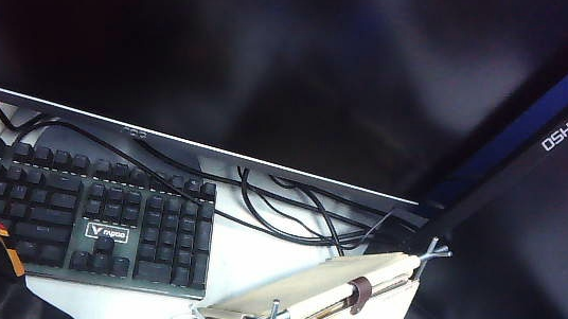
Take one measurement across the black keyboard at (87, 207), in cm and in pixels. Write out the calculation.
Actual size ≈ 13.5 cm
Opposite edges: (73, 280), (97, 160)
Size in the image = sqrt((97 - 73)^2 + (280 - 160)^2) = 122 px
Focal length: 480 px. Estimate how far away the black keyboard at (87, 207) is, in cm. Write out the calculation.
Depth = focal length * actual size / size in the image = 480 * 13.5 / 122 = 53.1 cm
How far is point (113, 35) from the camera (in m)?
0.368
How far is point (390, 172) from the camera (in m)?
0.489
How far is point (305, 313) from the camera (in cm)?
41.3
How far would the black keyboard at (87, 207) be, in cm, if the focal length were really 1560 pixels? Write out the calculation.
Depth = focal length * actual size / size in the image = 1560 * 13.5 / 122 = 172.6 cm
